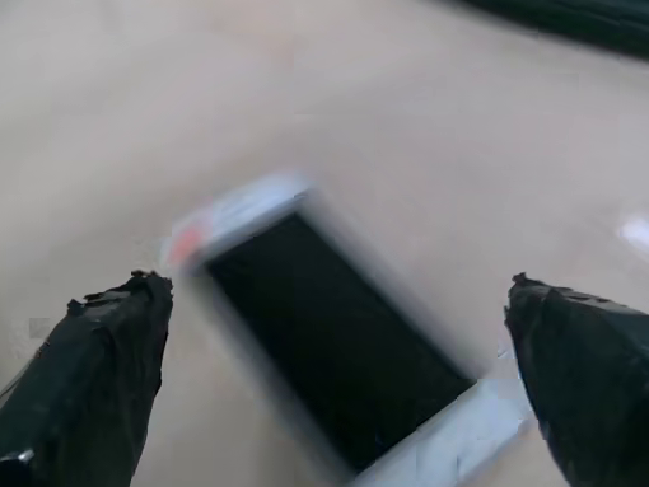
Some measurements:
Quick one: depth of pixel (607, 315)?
~7.4 cm
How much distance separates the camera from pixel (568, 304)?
~8.3 cm
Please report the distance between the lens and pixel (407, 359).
~14.2 cm
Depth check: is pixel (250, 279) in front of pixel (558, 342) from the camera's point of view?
no
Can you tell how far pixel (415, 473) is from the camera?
~12.0 cm
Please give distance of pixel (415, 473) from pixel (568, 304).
~6.1 cm
